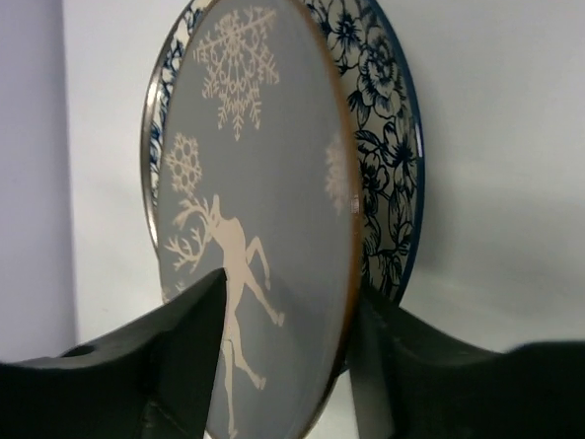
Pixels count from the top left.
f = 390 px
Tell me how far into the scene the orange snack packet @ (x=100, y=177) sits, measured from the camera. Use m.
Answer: no orange snack packet in this image
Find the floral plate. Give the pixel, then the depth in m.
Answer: (x=379, y=135), 0.140 metres
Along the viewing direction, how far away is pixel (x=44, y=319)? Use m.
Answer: 0.539 metres
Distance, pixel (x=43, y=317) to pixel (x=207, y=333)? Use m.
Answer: 0.540 metres
